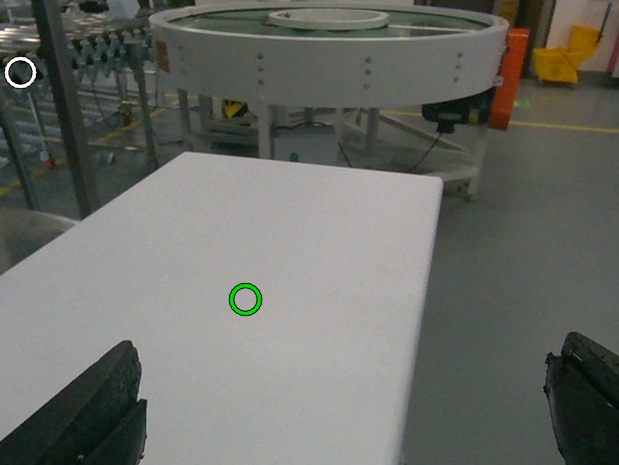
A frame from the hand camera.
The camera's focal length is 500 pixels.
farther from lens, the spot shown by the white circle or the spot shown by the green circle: the spot shown by the white circle
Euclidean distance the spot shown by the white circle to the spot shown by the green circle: 167.4cm
